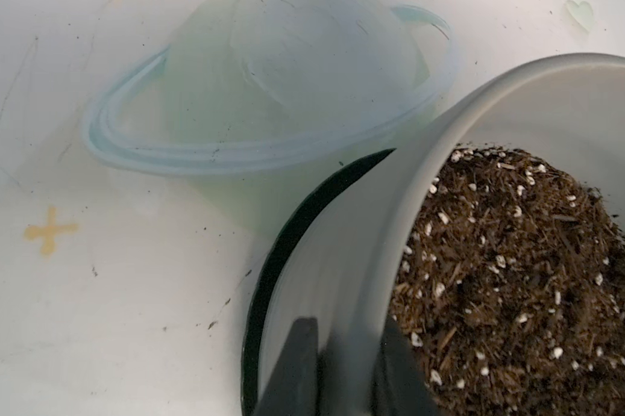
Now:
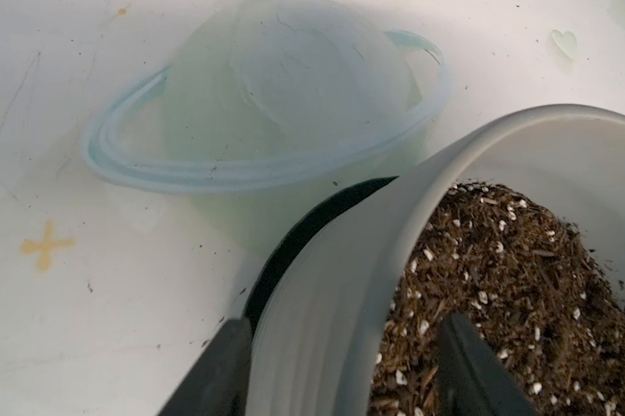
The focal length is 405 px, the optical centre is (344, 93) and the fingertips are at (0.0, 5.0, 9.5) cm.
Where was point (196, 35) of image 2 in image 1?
[195, 15]
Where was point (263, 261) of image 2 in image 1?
[270, 243]
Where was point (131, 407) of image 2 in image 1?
[139, 388]
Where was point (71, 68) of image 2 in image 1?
[69, 53]
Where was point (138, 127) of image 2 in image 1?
[138, 110]
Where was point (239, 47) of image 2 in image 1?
[239, 27]
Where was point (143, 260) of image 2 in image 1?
[147, 243]
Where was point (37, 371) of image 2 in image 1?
[45, 354]
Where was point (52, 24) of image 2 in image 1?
[49, 9]
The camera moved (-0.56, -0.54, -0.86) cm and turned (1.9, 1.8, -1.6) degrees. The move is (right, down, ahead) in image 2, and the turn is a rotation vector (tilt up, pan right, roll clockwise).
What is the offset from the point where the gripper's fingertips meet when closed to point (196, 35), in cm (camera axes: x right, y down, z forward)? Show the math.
Match in image 1: (195, 15)
Lens distortion: small
With the camera's turn undone = (195, 15) rotated by (-1.9, -1.8, 1.6) degrees = (183, 24)
Parallax in x = 183 − 196 = -13 px
Pixels from centre = 183 − 344 = -161 px
Depth = (focal length × move right − pixels from centre × move ahead) / parallax = (405 × (-0.56) − (-161) × (-0.86)) / (-13) = (-226.8 − 138.46) / (-13) = -365.26 / (-13) = 28.1 cm
Right of the camera ≈ -10.3 cm
Down from the camera ≈ -3.8 cm
Offset = (right, down, depth) − fingertips = (-10.3, -3.8, 28.1) − (0.0, 5.0, 9.5) = (-10.3, -8.8, 18.6) cm
Between the fingers? no
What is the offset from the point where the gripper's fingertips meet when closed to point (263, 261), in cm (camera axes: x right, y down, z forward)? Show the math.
Match in image 1: (270, 243)
Lens distortion: small
With the camera's turn undone = (270, 243) rotated by (-1.9, -1.8, 1.6) degrees = (251, 257)
Parallax in x = 251 − 263 = -12 px
Pixels from centre = 251 − 344 = -93 px
Depth = (focal length × move right − pixels from centre × move ahead) / parallax = (405 × (-0.56) − (-93) × (-0.86)) / (-12) = (-226.8 − 79.98) / (-12) = -306.78 / (-12) = 25.6 cm
Right of the camera ≈ -5.1 cm
Down from the camera ≈ 9.9 cm
Offset = (right, down, depth) − fingertips = (-5.1, 9.9, 25.6) − (0.0, 5.0, 9.5) = (-5.1, 4.9, 16.1) cm
Between the fingers? no
